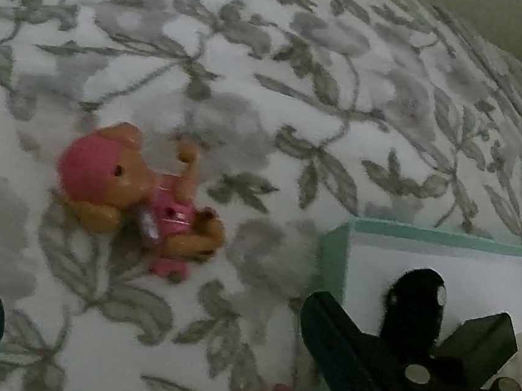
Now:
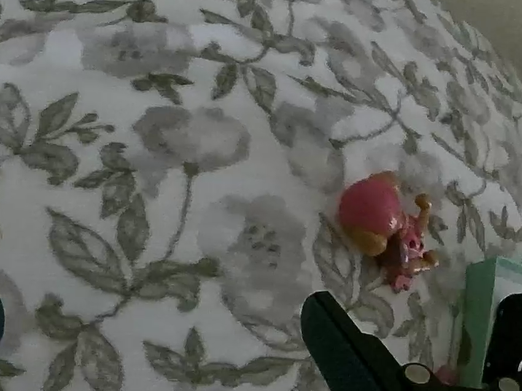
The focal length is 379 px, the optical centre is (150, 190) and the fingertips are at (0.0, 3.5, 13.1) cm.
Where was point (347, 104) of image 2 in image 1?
[101, 58]
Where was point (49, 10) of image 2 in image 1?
out of view
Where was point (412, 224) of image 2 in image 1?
[169, 187]
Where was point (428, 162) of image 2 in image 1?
[231, 107]
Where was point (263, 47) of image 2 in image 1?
[15, 23]
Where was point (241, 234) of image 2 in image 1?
out of view
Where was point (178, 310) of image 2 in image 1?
out of view
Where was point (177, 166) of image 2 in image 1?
out of view
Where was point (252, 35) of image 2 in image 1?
[4, 14]
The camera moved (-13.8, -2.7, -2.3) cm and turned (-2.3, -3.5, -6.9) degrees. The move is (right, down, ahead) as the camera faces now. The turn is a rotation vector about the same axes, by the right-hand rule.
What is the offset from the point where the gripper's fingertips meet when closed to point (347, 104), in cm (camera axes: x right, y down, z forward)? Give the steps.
Same point in image 1: (101, 58)
Lens distortion: too large to triangulate
Depth by eye ≈ 22.5 cm
Right of the camera ≈ 13.3 cm
Down from the camera ≈ -5.8 cm
From the fingertips = (right, down, depth) − fingertips = (13.3, -5.8, 22.5) − (0.0, 3.5, 13.1) = (13.3, -9.3, 9.4) cm
Between the fingers? no
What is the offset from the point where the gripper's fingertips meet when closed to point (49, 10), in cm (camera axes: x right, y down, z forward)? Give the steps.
Same point in image 1: out of view, so can't triangulate
Depth by eye ≈ 25.1 cm
Right of the camera ≈ -7.5 cm
Down from the camera ≈ -13.3 cm
From the fingertips = (right, down, depth) − fingertips = (-7.5, -13.3, 25.1) − (0.0, 3.5, 13.1) = (-7.5, -16.8, 12.0) cm
Between the fingers? no
